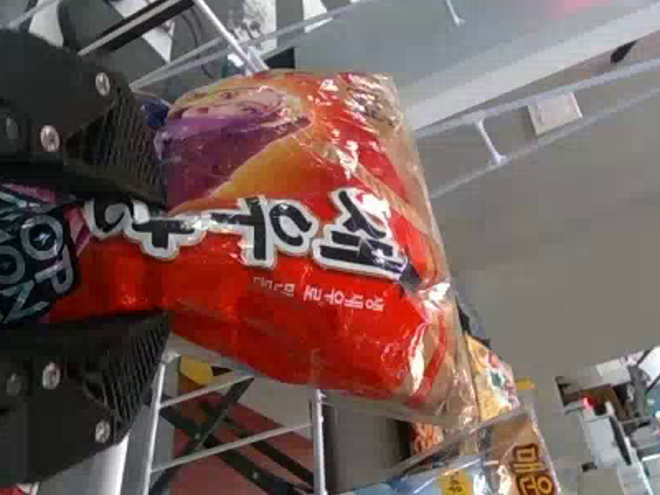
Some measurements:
Question: Work out how far the surface at [480, 76] is from the camera's viewpoint. [cm] Digits only.
Answer: 28.3

Question: What's the distance from my viewpoint to the surface at [88, 78]? [cm] Digits only.
Answer: 14.8

Question: Distance, the surface at [537, 50] to the surface at [495, 117]? [cm] Digits only.
Answer: 147.2

Question: How far is the surface at [238, 14] from me, looking through this camera? [cm] Digits only.
Answer: 317.0

Question: How much distance separates the camera from the surface at [495, 117]? [cm] Digits only.
Answer: 168.0

Question: What's the distance to the surface at [537, 50] from the camera position? [cm] Digits only.
Answer: 27.2

